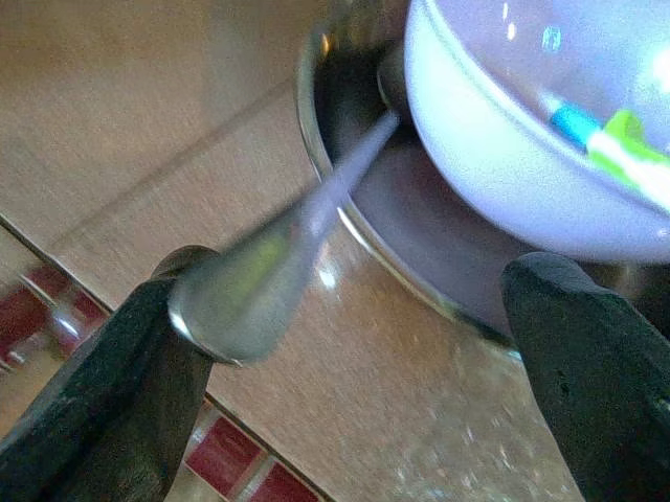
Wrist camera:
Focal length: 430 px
lens-to-spot at column 175, row 147 distance (centimetres) = 15.8
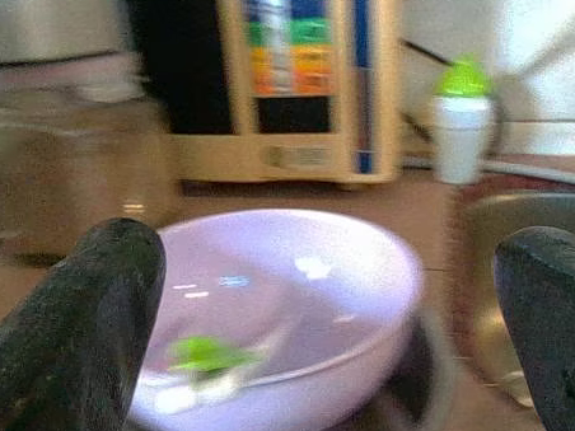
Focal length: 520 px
lens-to-green-tipped utensil at column 207, row 360 distance (centimetres) = 16.5
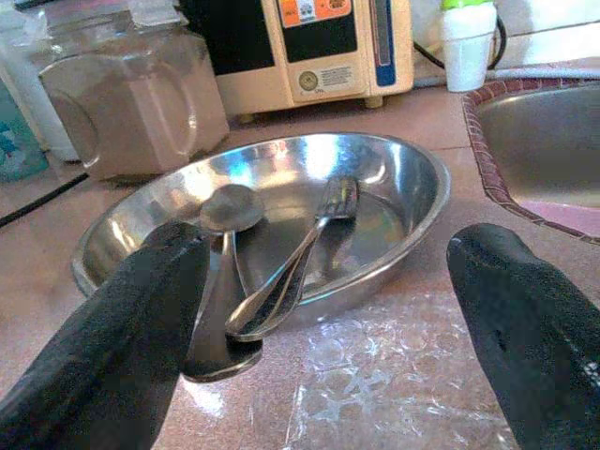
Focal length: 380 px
lens-to-spot at column 162, row 136 distance (centimetres) = 30.4
